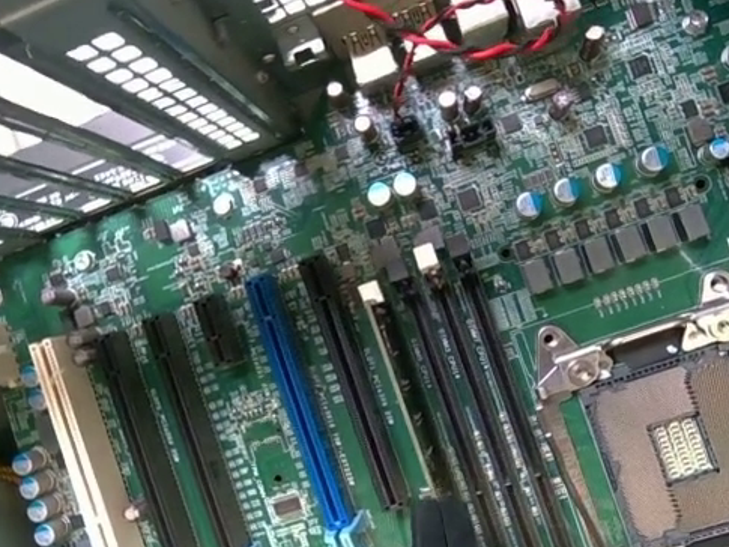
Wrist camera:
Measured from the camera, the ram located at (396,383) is 19.3 centimeters away.
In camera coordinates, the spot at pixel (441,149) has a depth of 20.5 centimeters.
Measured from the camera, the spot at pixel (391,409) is 20.5 centimeters away.
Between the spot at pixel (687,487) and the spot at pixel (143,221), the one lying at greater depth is the spot at pixel (143,221).
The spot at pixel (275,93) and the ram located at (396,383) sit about 10.4 centimeters from each other.
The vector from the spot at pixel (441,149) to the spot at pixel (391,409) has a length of 9.2 centimeters.
